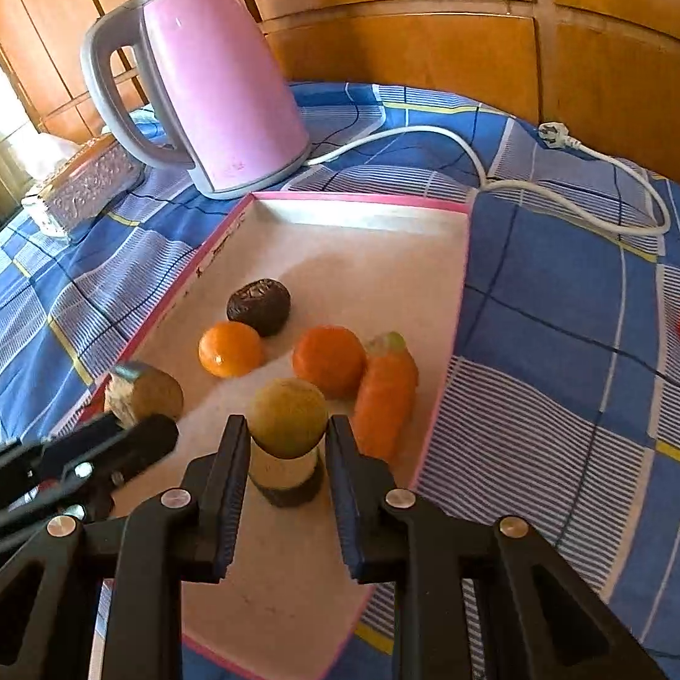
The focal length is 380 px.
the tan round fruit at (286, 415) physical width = 2.4 centimetres
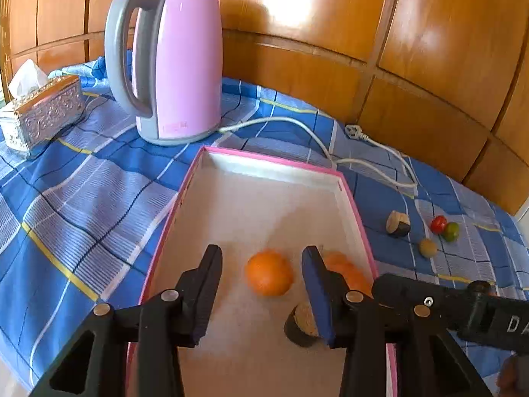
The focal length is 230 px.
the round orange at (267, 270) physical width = 3.6 centimetres
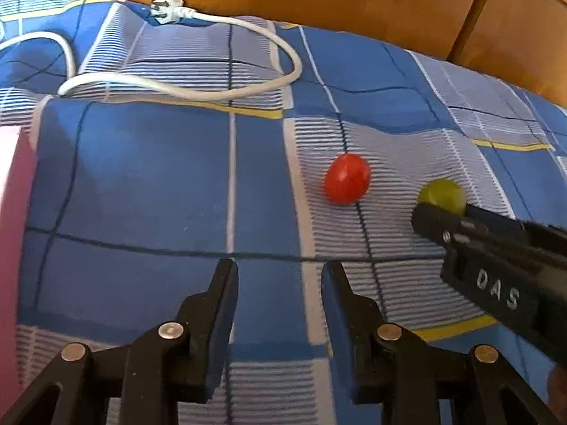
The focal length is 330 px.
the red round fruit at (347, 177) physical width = 2.5 centimetres
